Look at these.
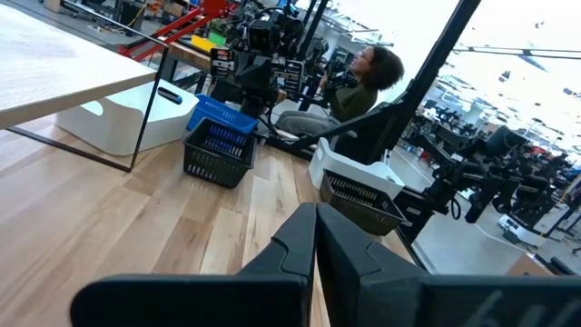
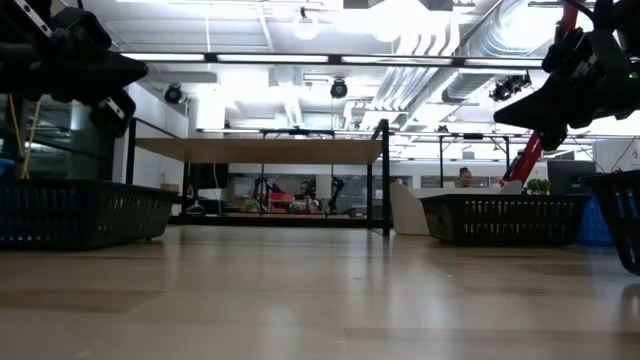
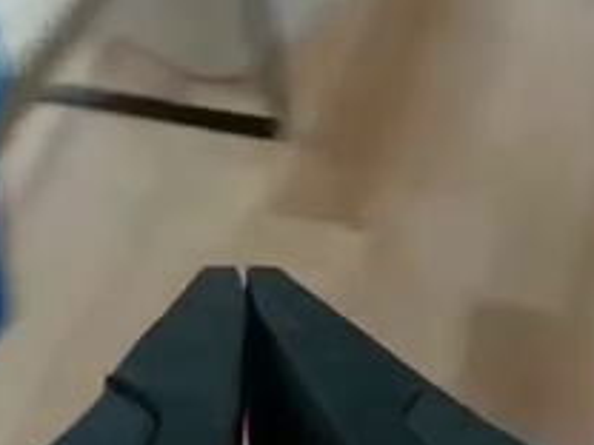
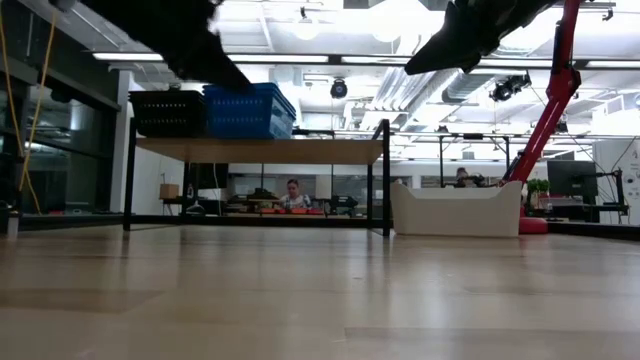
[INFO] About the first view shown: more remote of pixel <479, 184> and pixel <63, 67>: Pixel <479, 184>.
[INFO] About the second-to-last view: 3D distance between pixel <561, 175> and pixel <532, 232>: 2.9 centimetres.
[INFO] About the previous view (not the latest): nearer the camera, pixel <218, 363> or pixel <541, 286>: Pixel <218, 363>.
